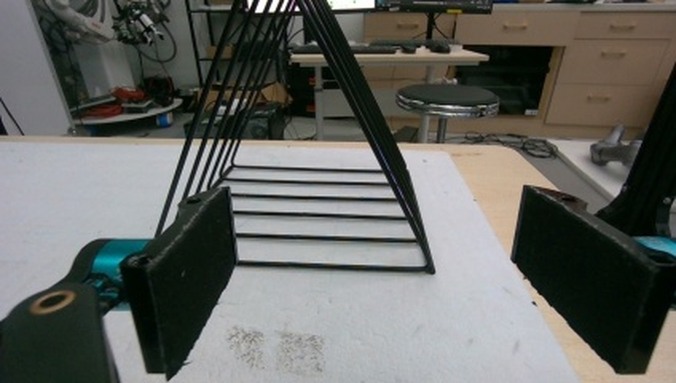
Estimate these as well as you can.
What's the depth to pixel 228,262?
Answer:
97 millimetres.
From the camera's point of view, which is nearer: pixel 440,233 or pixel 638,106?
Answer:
Pixel 440,233.
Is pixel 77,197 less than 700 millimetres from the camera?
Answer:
Yes.
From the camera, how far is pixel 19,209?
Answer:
299 millimetres.
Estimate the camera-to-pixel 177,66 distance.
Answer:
3161 millimetres.
